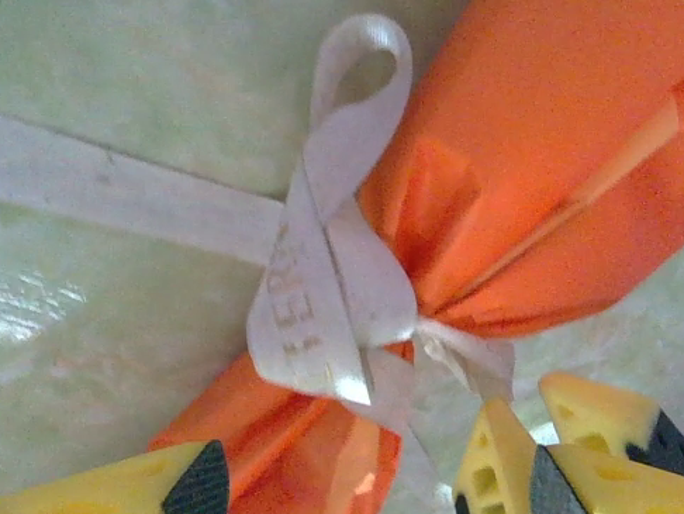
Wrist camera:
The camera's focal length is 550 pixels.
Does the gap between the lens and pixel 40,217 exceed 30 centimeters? No
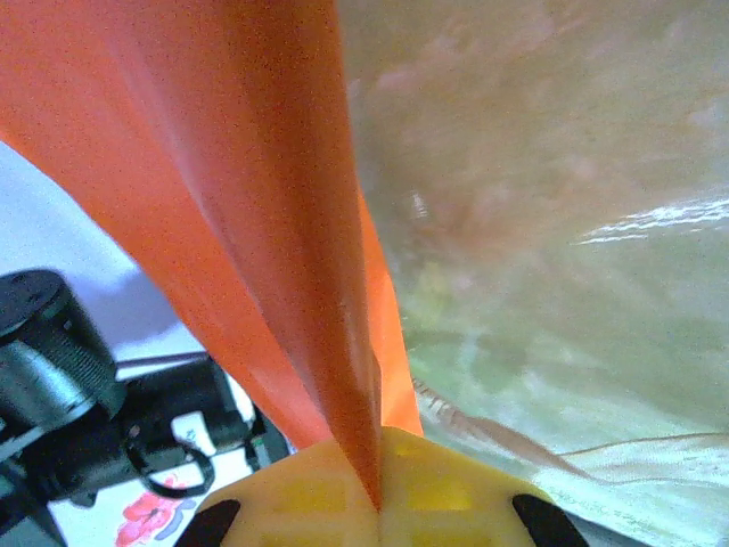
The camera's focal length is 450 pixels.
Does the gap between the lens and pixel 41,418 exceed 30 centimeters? No
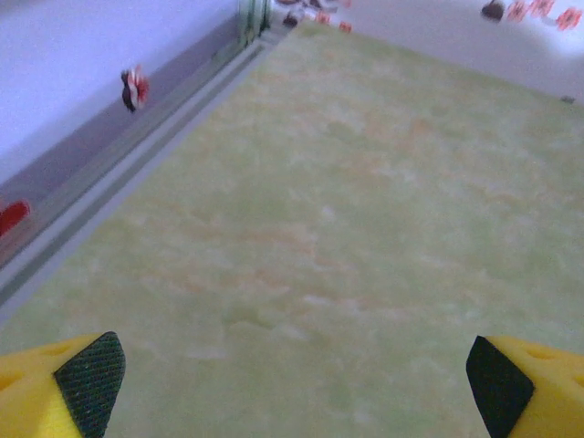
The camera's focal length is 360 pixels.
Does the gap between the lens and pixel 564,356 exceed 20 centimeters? No
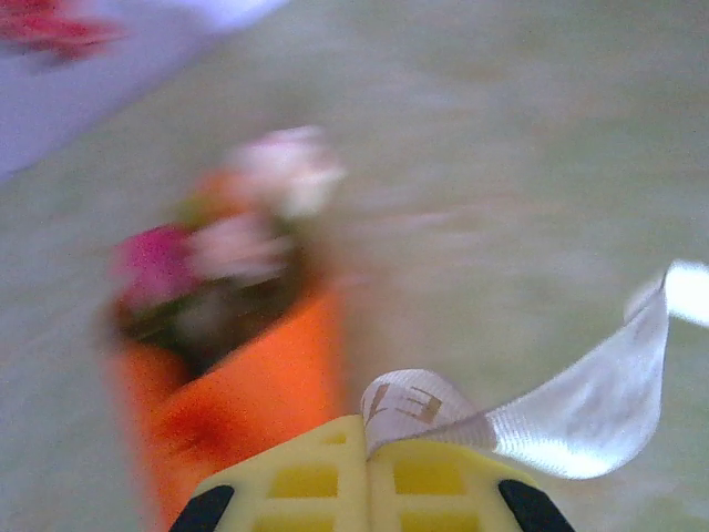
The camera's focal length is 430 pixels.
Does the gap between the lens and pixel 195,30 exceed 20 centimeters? Yes
